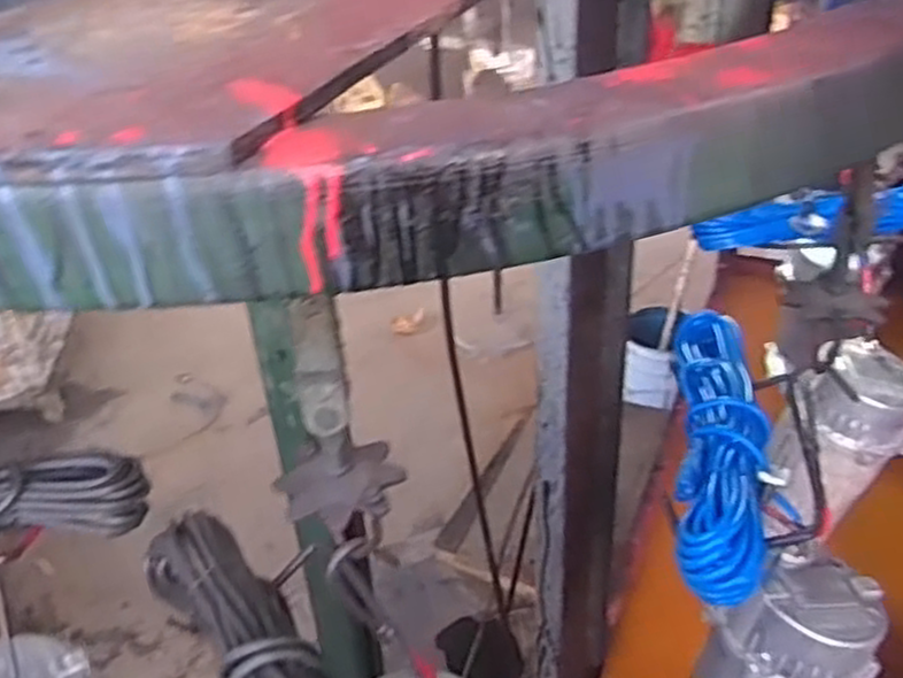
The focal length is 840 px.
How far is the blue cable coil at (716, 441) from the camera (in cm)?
72.9
